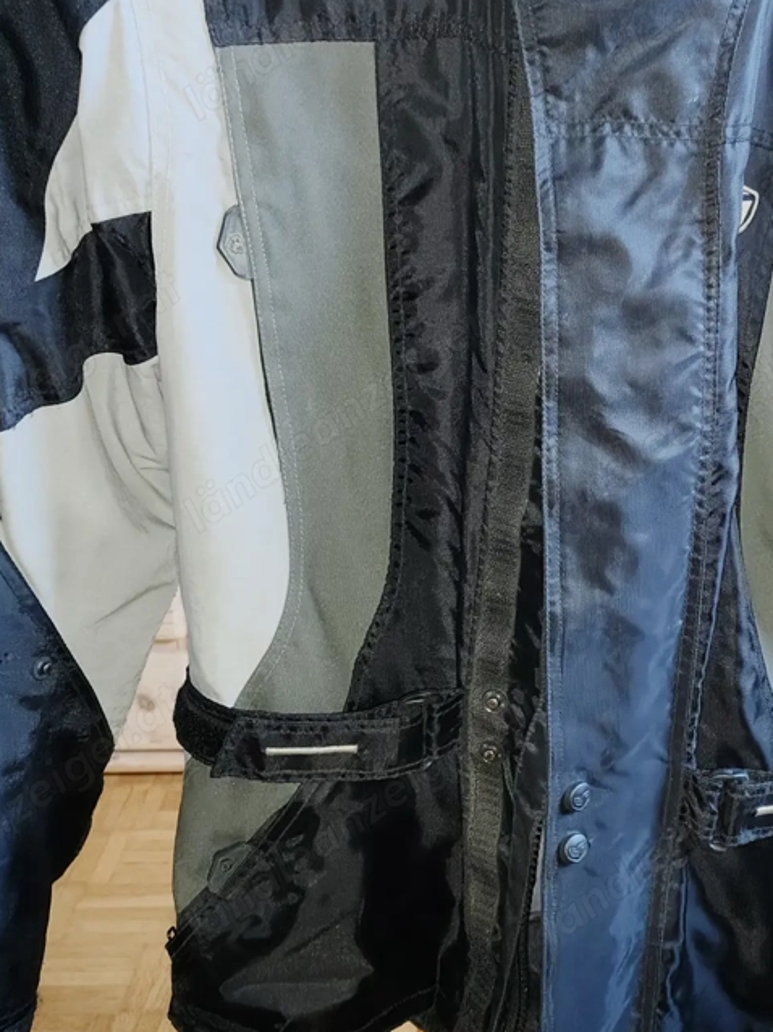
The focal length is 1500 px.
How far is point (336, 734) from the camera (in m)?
0.792
